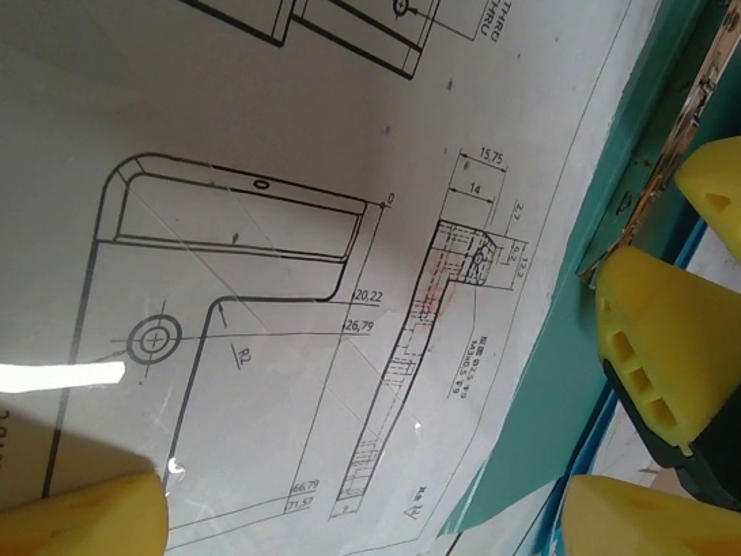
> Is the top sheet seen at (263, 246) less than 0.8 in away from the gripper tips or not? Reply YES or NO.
NO
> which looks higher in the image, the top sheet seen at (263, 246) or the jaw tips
the top sheet seen at (263, 246)
